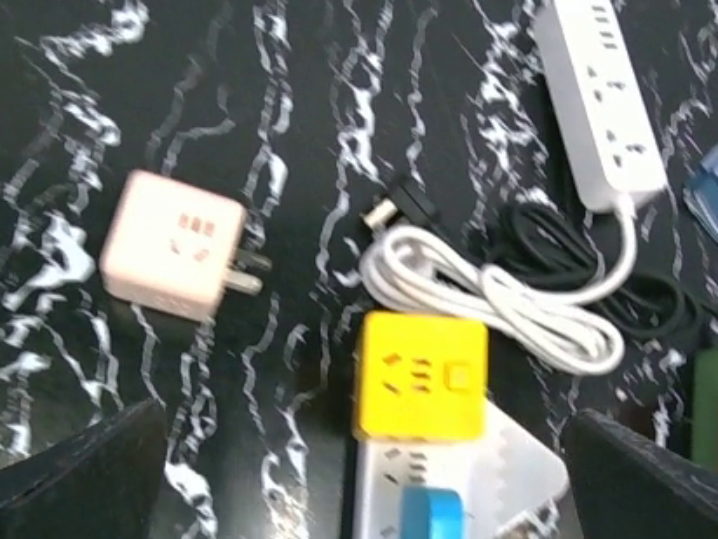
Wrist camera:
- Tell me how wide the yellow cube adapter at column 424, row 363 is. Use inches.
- Close to 2.4 inches.
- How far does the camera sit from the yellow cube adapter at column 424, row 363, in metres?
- About 0.328 metres from the camera.
